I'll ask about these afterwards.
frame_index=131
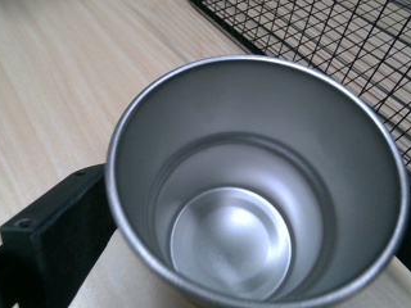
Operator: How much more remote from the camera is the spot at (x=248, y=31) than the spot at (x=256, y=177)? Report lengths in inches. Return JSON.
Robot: {"result_in": 4.7}
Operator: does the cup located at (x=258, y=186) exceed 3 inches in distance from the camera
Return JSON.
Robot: {"result": true}
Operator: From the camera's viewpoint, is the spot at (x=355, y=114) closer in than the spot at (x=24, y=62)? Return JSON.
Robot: {"result": true}
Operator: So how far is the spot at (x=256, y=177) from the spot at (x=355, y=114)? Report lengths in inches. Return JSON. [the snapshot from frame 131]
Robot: {"result_in": 2.1}
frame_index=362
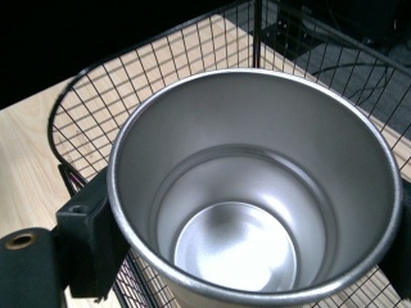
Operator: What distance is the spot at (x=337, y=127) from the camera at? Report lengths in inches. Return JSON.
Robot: {"result_in": 3.5}
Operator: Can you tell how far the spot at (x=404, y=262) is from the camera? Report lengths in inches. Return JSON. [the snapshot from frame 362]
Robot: {"result_in": 2.6}
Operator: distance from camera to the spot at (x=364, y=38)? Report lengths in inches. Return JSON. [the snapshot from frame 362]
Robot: {"result_in": 57.4}
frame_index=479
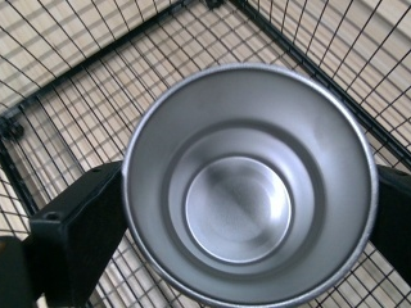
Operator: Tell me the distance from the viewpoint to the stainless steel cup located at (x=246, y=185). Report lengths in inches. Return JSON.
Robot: {"result_in": 4.6}
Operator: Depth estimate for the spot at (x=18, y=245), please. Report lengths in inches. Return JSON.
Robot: {"result_in": 2.3}
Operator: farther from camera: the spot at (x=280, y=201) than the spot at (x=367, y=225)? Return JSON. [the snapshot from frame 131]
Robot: {"result": true}
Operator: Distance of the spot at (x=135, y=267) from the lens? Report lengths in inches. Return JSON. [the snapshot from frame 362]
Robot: {"result_in": 10.4}
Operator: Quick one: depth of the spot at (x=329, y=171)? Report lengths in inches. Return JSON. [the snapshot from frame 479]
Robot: {"result_in": 3.7}
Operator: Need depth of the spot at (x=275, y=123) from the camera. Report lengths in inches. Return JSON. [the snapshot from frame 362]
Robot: {"result_in": 4.0}
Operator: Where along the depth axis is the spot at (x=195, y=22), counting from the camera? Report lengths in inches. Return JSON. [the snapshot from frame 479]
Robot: {"result_in": 8.6}
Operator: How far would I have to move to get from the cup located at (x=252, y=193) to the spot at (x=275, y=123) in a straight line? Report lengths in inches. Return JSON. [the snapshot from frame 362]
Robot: {"result_in": 1.6}
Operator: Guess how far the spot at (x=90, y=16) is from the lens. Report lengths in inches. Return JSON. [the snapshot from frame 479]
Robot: {"result_in": 9.0}
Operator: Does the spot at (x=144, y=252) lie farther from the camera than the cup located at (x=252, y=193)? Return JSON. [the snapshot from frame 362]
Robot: {"result": false}
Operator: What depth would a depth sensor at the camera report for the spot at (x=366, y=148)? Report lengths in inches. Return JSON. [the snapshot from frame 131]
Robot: {"result_in": 3.2}
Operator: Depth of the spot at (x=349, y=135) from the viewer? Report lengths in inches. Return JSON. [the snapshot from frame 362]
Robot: {"result_in": 3.3}
